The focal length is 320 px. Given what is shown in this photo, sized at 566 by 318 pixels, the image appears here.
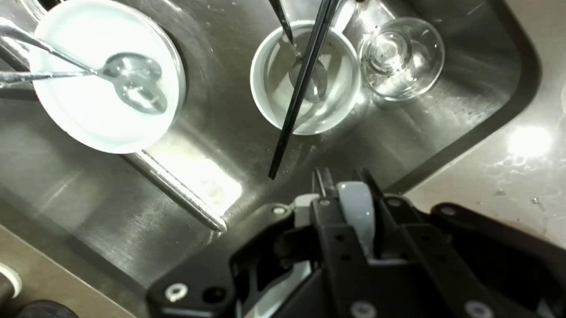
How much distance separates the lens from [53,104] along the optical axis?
14.55 inches

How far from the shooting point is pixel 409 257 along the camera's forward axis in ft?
0.318

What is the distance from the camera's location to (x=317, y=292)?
3.34 inches

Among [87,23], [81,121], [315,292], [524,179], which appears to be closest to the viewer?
[315,292]

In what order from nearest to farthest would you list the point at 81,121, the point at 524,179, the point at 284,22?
1. the point at 524,179
2. the point at 284,22
3. the point at 81,121

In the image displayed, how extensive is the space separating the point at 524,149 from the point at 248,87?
29.5cm

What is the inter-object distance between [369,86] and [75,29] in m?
0.319

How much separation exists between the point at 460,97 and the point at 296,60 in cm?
17.1

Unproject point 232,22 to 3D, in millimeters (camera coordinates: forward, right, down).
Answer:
(381, -61, -162)

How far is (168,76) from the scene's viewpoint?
373mm

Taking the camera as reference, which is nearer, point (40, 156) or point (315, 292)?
point (315, 292)

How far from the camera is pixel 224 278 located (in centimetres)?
8.8

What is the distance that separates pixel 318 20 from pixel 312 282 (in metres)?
0.259

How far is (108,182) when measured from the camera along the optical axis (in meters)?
0.401

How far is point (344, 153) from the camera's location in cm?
42.2

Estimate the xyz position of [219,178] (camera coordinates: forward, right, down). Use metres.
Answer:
(0.462, -0.094, 0.027)

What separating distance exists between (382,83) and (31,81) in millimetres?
406

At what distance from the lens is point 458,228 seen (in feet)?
0.371

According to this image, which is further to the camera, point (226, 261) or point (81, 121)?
point (81, 121)

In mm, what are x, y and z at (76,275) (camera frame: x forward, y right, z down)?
(304, -196, 109)

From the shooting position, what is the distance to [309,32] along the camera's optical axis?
0.307 metres

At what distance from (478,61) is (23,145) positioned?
1.523ft

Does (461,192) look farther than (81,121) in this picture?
No
